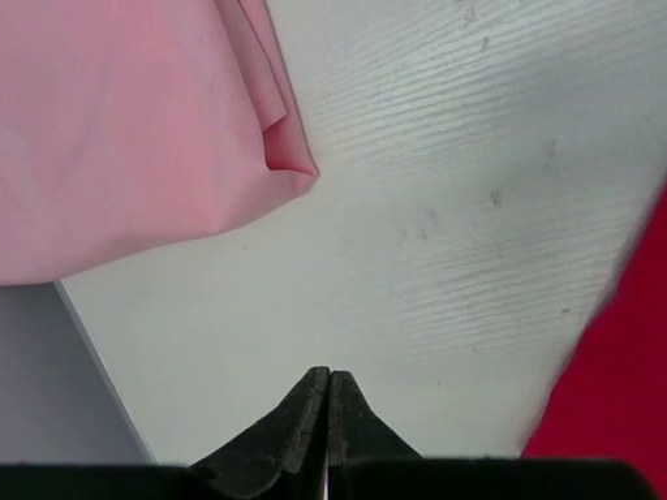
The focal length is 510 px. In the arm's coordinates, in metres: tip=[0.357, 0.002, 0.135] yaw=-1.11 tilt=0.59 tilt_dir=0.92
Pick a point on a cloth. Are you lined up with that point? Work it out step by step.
Cloth: pixel (112, 129)
Going straight down, the gripper lands at: (405, 274)
Gap right in the picture: about -0.145 m
Gap up in the picture: about 0.068 m
Picture right, in the arm's axes = (cos(yaw), sin(yaw)) = (cos(-1.11), sin(-1.11)) = (0.445, -0.896)
Picture up, in the arm's axes = (-sin(yaw), cos(yaw)) = (0.896, 0.445)
Move = gap right * picture right + gap up * picture up = -0.145 * (0.445, -0.896) + 0.068 * (0.896, 0.445) = (-0.004, 0.160) m
Target = tip + move = (0.357, 0.002) + (-0.004, 0.160) = (0.353, 0.162) m
Length of the move = sqrt((-0.004)^2 + 0.160^2) = 0.160 m
Lined up (within 0.02 m)? 0.160 >= 0.02, so no
